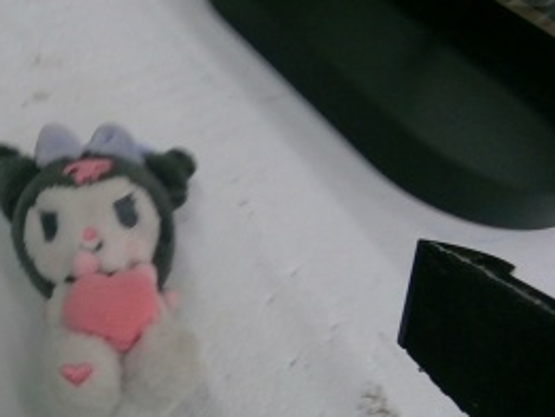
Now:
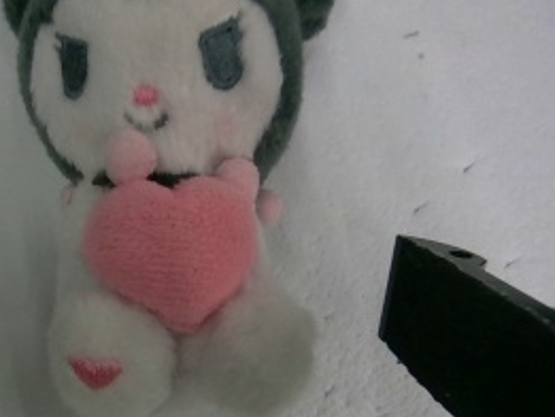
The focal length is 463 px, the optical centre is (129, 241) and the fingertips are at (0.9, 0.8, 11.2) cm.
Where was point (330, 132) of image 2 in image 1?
[208, 260]
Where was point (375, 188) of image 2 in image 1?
[241, 290]
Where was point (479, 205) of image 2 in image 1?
[306, 293]
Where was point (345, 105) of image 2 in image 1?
[213, 244]
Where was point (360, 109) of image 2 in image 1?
[222, 245]
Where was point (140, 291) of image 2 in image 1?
[97, 325]
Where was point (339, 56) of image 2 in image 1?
[204, 217]
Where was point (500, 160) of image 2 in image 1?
[312, 266]
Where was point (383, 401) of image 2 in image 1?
out of view
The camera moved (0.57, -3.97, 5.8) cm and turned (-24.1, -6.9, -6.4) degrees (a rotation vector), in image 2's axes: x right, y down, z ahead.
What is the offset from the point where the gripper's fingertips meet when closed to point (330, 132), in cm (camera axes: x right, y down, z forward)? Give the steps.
In image 1: (208, 260)
Lens distortion: small
Without the rotation = (208, 260) rotated by (24.1, 6.9, 6.4) degrees = (284, 67)
Disparity in y = 67 - 132 = -65 px
Pixels from centre = 67 - 241 = -174 px
Depth = (focal length · move down - pixels from centre · move ahead) / disparity = (463 · (-3.97) - (-174) · 5.8) / (-65) = (-1838.11 - (-1009.2)) / (-65) = -828.91 / (-65) = 12.8 cm
Right of the camera = (x - centre x) · depth / focal length = (330 - 129) · 12.8 / 463 = 5.6 cm
Down from the camera = (y - centre y) · depth / focal length = (132 - 241) · 12.8 / 463 = -3.0 cm
Offset = (right, down, depth) - fingertips = (5.6, -3.0, 12.8) - (0.9, 0.8, 11.2) = (4.7, -3.8, 1.6) cm
Is that point where the fingertips would close? no
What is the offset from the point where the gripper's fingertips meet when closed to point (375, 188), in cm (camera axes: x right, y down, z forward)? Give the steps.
In image 1: (241, 290)
Lens distortion: small
Without the rotation = (241, 290) rotated by (24.1, 6.9, 6.4) degrees = (313, 105)
Disparity in y = 105 - 188 = -83 px
Pixels from centre = 105 - 241 = -136 px
Depth = (focal length · move down - pixels from centre · move ahead) / disparity = (463 · (-3.97) - (-136) · 5.8) / (-83) = (-1838.11 - (-788.8)) / (-83) = -1049.31 / (-83) = 12.6 cm
Right of the camera = (x - centre x) · depth / focal length = (375 - 129) · 12.6 / 463 = 6.7 cm
Down from the camera = (y - centre y) · depth / focal length = (188 - 241) · 12.6 / 463 = -1.4 cm
Offset = (right, down, depth) - fingertips = (6.7, -1.4, 12.6) - (0.9, 0.8, 11.2) = (5.8, -2.2, 1.4) cm
Is that point where the fingertips would close? no
